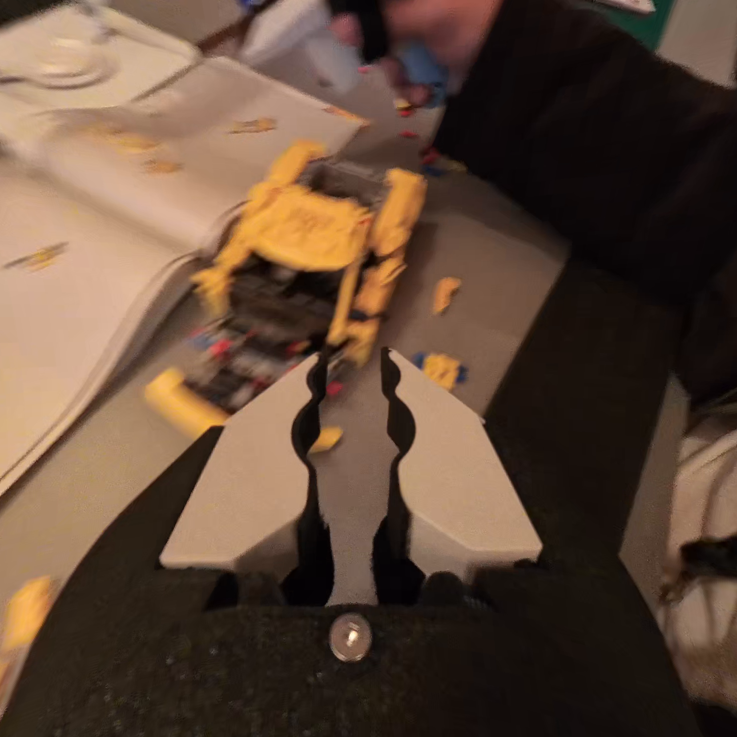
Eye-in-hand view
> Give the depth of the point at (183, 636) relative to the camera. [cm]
Approximately 4.7 cm.
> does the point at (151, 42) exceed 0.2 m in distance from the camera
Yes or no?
Yes.
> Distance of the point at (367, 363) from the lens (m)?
Approximately 0.266 m.
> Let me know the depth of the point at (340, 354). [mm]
Approximately 237 mm.
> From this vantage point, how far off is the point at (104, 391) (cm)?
Approximately 22.9 cm.
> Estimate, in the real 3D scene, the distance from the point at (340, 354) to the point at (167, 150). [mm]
Approximately 244 mm.
